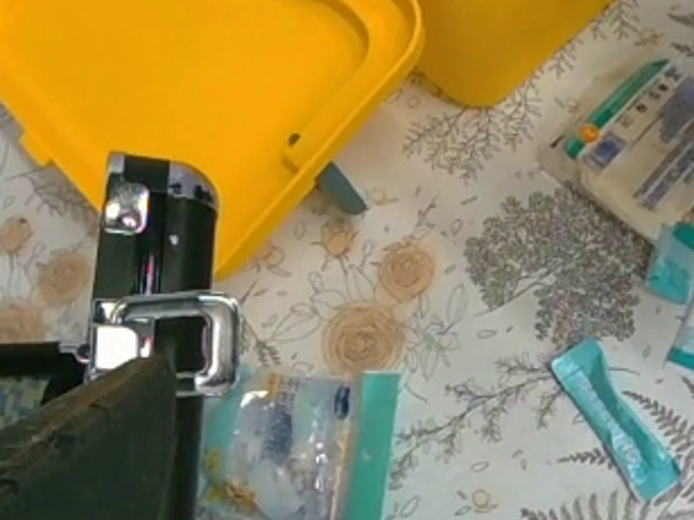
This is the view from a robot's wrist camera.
Operator: Does point (x=358, y=326) lie beyond 20 centimeters of the camera? Write 1 for yes and 0 for no.
Robot: 1
Operator: In terms of distance from the camera, does point (x=236, y=123) exceed point (x=25, y=462)? Write 1 for yes and 0 for no.
Robot: 1
Operator: Could you estimate how far point (x=686, y=313) is from the camera? Measure in cm.
Robot: about 44.4 centimeters
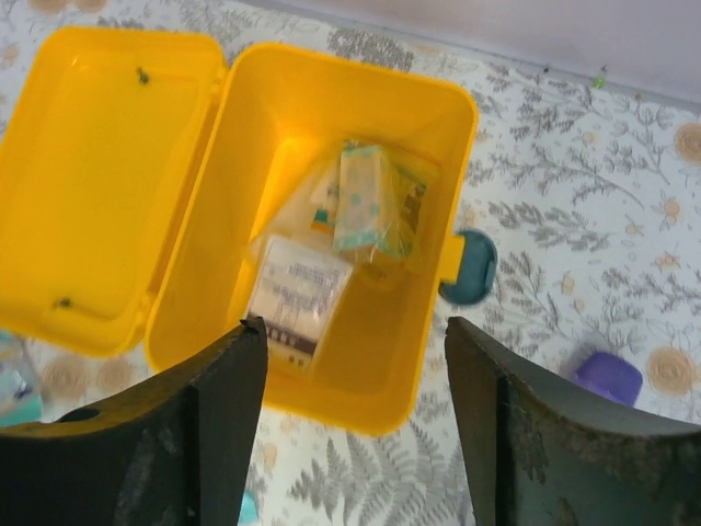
Operator: Does point (x=452, y=190) lie beyond 17 centimeters of the camera? Write 1 for yes and 0 for no.
Robot: 1
Operator: In terms of distance from the camera, does point (x=523, y=345) exceed point (x=219, y=430)? Write 1 for yes and 0 for no.
Robot: 1
Operator: Could you estimate how far point (x=668, y=107) is from the camera? Measure in cm.
Robot: about 42.0 centimeters
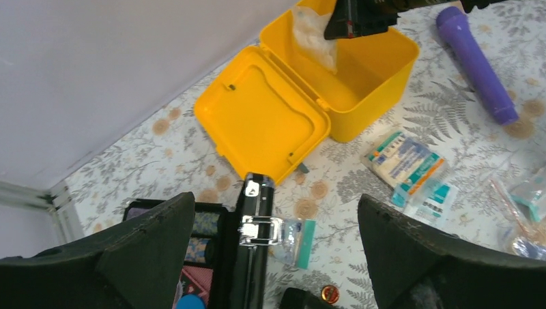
Operator: Does point (x=515, y=26) lie beyond 100 centimeters of the camera? Write 1 for yes and 0 for no.
Robot: 0
Operator: In terms of distance from the camera, does point (x=56, y=186) exceed point (x=298, y=260)? Write 1 for yes and 0 for no.
Robot: 1
Operator: Could you estimate how far point (x=234, y=205) is from the camera? Measure in cm.
Robot: about 52.6 centimeters
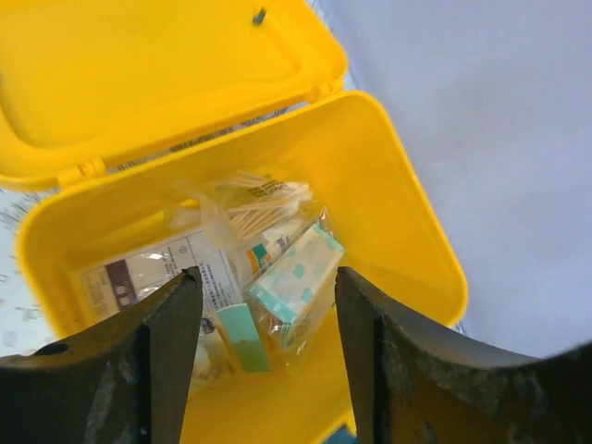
Operator: Does point (x=355, y=412) lie beyond 18 centimeters of the camera? Write 1 for yes and 0 for no.
Robot: 0
Operator: In terms of distance from the camera, does point (x=2, y=351) exceed point (x=582, y=68)? Write 1 for yes and 0 for no.
Robot: 0
Operator: Could you estimate how far point (x=415, y=61) is from the camera? Measure in cm.
Robot: about 38.1 centimeters
